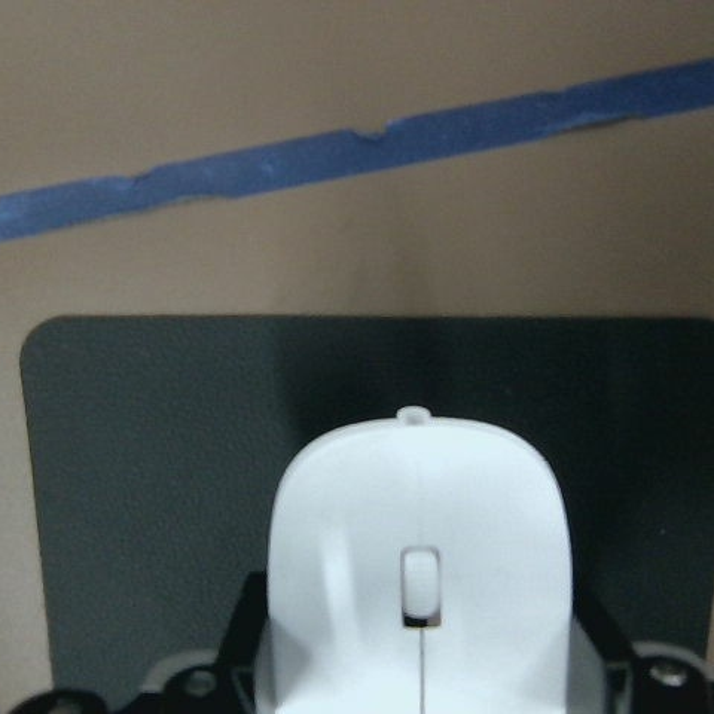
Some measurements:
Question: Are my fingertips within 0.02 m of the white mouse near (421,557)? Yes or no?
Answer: no

